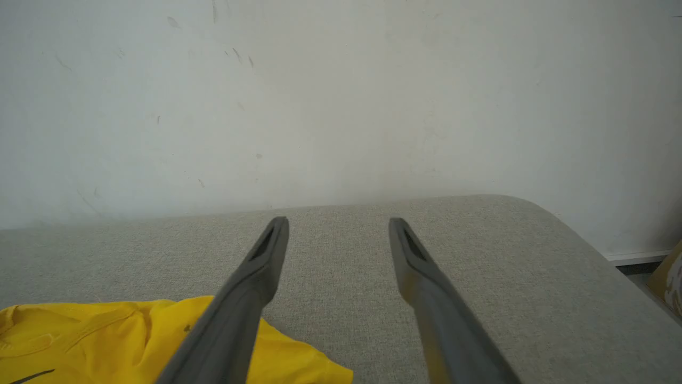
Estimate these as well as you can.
What depth would a depth sensor at the camera report for pixel x=561, y=78?
=> roughly 390 millimeters
What depth would a depth sensor at the camera report for pixel x=266, y=274?
=> roughly 84 millimeters
What depth would a depth sensor at the camera report for pixel x=423, y=18?
=> roughly 356 millimeters
What depth would a depth sensor at the camera report for pixel x=535, y=245?
=> roughly 300 millimeters
What depth would a depth sensor at the camera report for pixel x=419, y=225?
=> roughly 346 millimeters
What depth would a depth sensor at the camera report for pixel x=347, y=163?
=> roughly 472 millimeters
